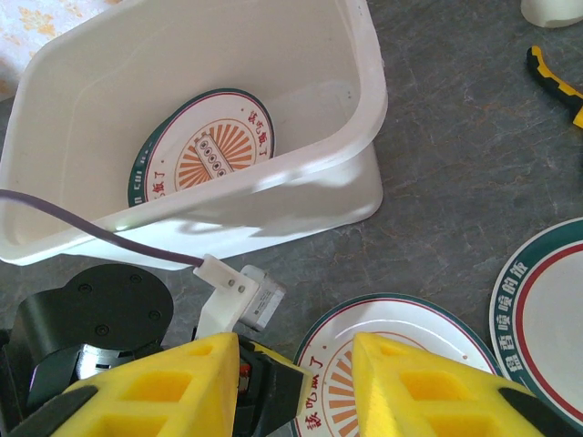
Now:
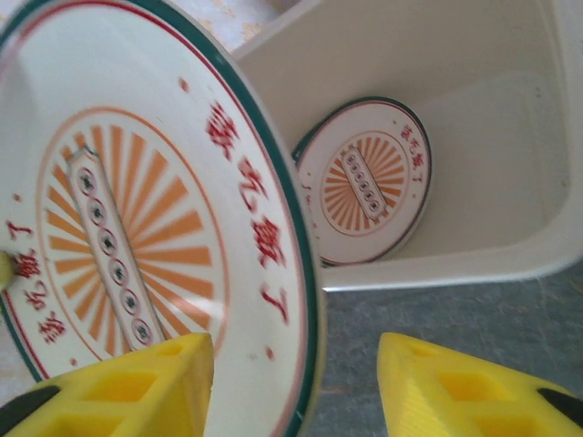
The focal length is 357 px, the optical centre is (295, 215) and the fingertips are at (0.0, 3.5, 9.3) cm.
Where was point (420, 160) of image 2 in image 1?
[264, 137]
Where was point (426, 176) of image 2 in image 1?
[270, 149]
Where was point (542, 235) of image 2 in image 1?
[346, 125]
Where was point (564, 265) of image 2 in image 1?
[365, 143]
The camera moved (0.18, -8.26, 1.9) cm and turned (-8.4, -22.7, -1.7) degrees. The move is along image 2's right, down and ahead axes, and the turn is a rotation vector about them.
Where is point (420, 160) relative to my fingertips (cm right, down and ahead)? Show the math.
Match in image 1: (264, 137)
Lens distortion: small
With the camera's turn undone = (264, 137) rotated by (8.4, 22.7, 1.7) degrees = (415, 75)
Shift in y = 75 - 160 = -85 px
Pixels from centre = 75 - 215 = -140 px
Depth = (focal length * move down - pixels from centre * move ahead) / shift = (357 * (-8.26) - (-140) * 1.9) / (-85) = (-2948.82 - (-266)) / (-85) = -2682.82 / (-85) = 31.6 cm
Right of the camera = (x - centre x) * depth / focal length = (420 - 295) * 31.6 / 357 = 11.1 cm
Down from the camera = (y - centre y) * depth / focal length = (160 - 215) * 31.6 / 357 = -4.9 cm
Offset = (right, down, depth) - fingertips = (11.1, -4.9, 31.6) - (0.0, 3.5, 9.3) = (11.1, -8.4, 22.3) cm
Would the fingertips close on that exact spot? no
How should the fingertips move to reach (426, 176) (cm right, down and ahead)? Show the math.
Match in image 1: (270, 149)
Lens distortion: small
With the camera's turn undone = (270, 149) rotated by (8.4, 22.7, 1.7) degrees = (421, 88)
Shift in y = 88 - 176 = -88 px
Pixels from centre = 88 - 215 = -127 px
Depth = (focal length * move down - pixels from centre * move ahead) / shift = (357 * (-8.26) - (-127) * 1.9) / (-88) = (-2948.82 - (-241.3)) / (-88) = -2707.52 / (-88) = 30.8 cm
Right of the camera = (x - centre x) * depth / focal length = (426 - 295) * 30.8 / 357 = 11.3 cm
Down from the camera = (y - centre y) * depth / focal length = (176 - 215) * 30.8 / 357 = -3.4 cm
Offset = (right, down, depth) - fingertips = (11.3, -3.4, 30.8) - (0.0, 3.5, 9.3) = (11.3, -6.9, 21.5) cm
Would the fingertips close on that exact spot? no
